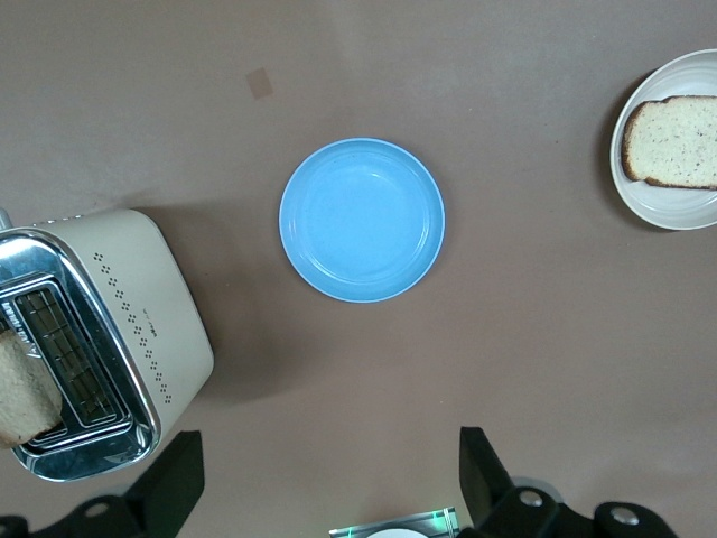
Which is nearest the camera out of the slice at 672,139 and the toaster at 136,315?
The toaster
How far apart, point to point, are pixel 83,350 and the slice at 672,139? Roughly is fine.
~67 centimeters
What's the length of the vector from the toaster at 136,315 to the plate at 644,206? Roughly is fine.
~59 centimeters
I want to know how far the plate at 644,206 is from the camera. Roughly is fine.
~52 centimeters
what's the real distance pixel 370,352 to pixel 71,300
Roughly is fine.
~35 centimeters
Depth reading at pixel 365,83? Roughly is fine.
~50 centimeters
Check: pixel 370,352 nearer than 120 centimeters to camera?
Yes
